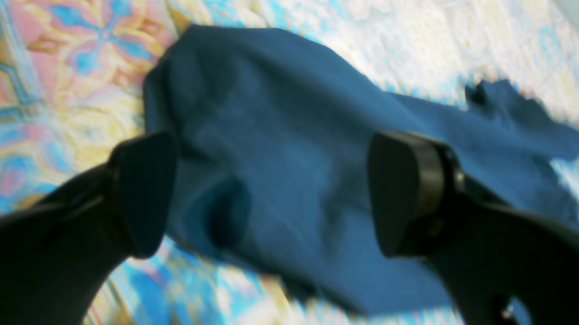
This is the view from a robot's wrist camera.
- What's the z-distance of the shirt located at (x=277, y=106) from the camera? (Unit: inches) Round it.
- About 9 in
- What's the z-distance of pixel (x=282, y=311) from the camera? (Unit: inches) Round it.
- About 9 in
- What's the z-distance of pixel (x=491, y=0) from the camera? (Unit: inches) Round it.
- About 18 in
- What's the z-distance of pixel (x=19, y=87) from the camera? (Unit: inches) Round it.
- About 6 in
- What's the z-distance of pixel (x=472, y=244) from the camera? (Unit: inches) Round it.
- About 3 in
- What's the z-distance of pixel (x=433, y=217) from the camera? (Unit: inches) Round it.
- About 3 in
